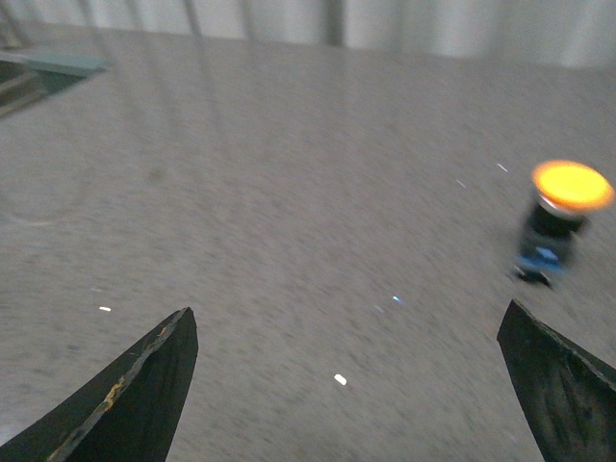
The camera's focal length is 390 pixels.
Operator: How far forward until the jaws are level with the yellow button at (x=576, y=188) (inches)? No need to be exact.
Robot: 5 in.
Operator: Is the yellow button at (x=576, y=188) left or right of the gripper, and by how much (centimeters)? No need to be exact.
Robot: Looks like 15 cm to the right.
